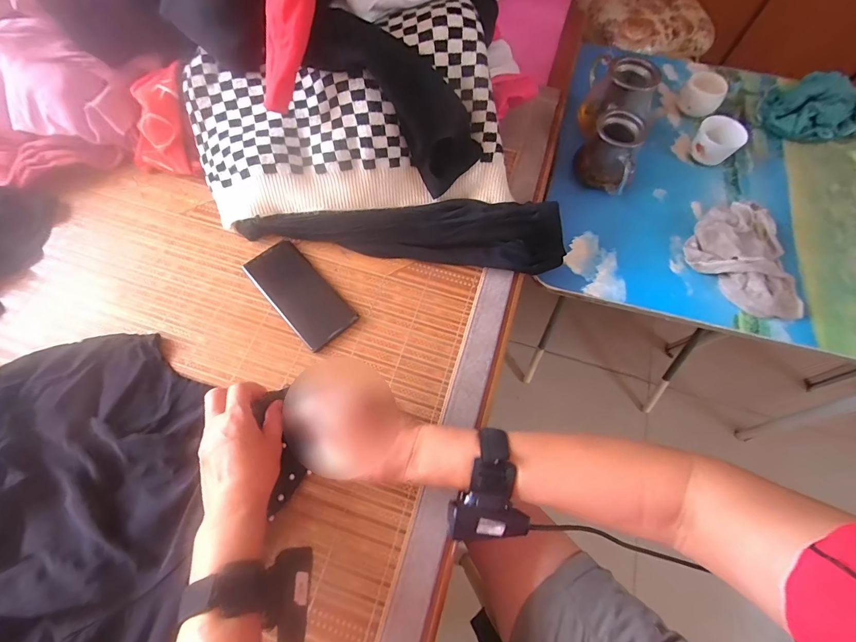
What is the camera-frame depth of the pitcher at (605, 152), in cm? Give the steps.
Opposite edges: (619, 109), (595, 189)
Real size parallel to the image plane ≈ 13.3 cm
Size in pixels = sqrt((619 - 595)^2 + (189 - 109)^2) = 84 px
Focal length ≈ 390 px
Depth = focal length * real size / size in pixels = 390 * 13.3 / 84 = 61.8 cm
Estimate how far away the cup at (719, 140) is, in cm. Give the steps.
Opposite edges: (691, 140), (748, 140)
Real size parallel to the image plane ≈ 9.4 cm
Size in pixels = 748 - 691 = 57 px
Depth = focal length * real size / size in pixels = 390 * 9.4 / 57 = 64.3 cm
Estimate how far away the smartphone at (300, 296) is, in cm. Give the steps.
Opposite edges: (263, 251), (337, 337)
Real size parallel to the image plane ≈ 14.6 cm
Size in pixels = sqrt((337 - 263)^2 + (337 - 251)^2) = 113 px
Depth = focal length * real size / size in pixels = 390 * 14.6 / 113 = 50.4 cm
